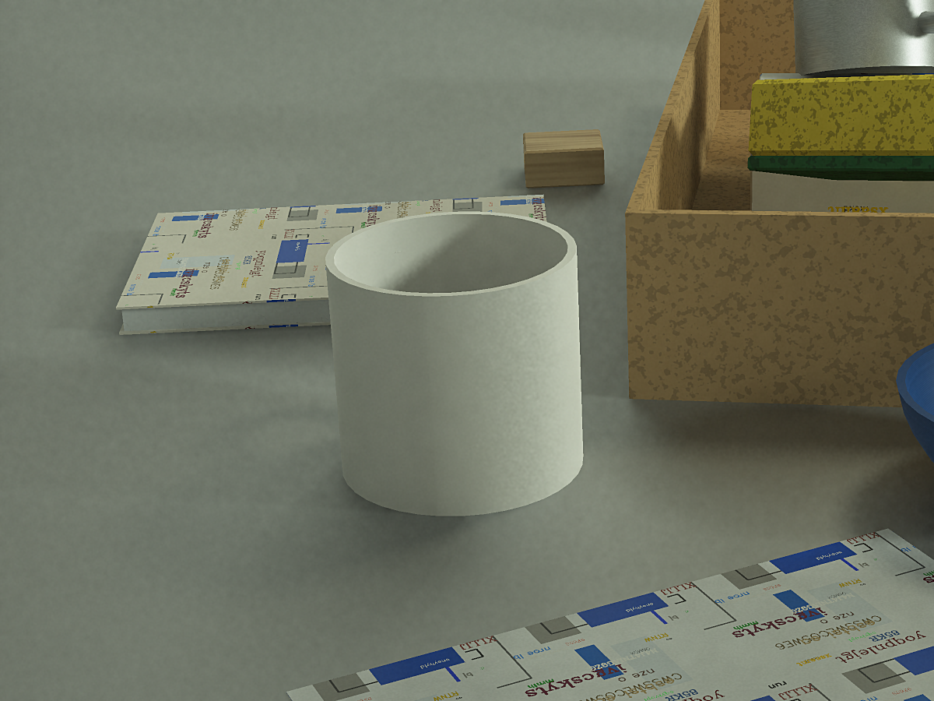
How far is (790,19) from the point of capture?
1.103 m

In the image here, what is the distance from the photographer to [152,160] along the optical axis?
1.105 m

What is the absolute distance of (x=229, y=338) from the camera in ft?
2.801

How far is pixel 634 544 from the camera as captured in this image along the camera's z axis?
2.181 ft

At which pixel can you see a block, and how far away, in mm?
[563, 158], 1018 mm

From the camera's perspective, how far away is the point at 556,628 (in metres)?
0.616

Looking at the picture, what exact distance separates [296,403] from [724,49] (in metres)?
0.433

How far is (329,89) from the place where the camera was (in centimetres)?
122.7

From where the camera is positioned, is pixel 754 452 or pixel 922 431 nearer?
pixel 922 431

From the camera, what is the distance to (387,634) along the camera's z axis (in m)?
0.619

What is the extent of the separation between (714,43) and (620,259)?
0.701 feet

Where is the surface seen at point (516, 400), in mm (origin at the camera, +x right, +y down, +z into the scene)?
(17, 17, 679)

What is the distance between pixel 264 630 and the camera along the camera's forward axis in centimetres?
62.5

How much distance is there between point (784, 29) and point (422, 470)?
51.0 centimetres

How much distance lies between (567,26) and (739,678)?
0.825m

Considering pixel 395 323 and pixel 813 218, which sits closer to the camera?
pixel 395 323

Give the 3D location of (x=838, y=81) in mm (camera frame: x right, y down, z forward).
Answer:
(147, -106, 797)

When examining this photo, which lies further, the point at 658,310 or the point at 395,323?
the point at 658,310
